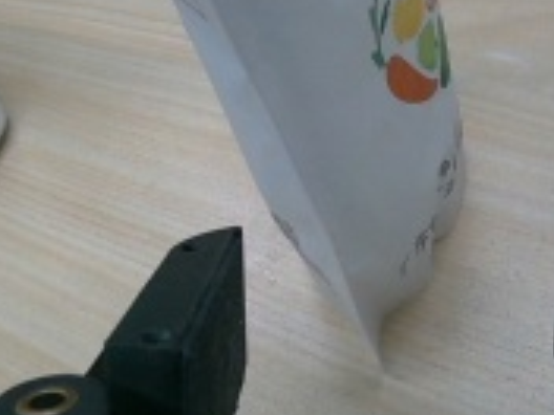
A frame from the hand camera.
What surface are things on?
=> They are on a light surface with a wood-grain look.
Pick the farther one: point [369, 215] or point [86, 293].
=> point [86, 293]
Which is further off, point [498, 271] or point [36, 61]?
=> point [36, 61]
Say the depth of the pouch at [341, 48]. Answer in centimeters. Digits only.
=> 11
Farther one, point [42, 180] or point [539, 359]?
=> point [42, 180]
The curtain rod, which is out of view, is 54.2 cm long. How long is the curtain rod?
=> 54.2 cm
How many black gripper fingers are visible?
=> One black gripper finger is visible.
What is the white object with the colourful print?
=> It is a white pouch, like a food packet.
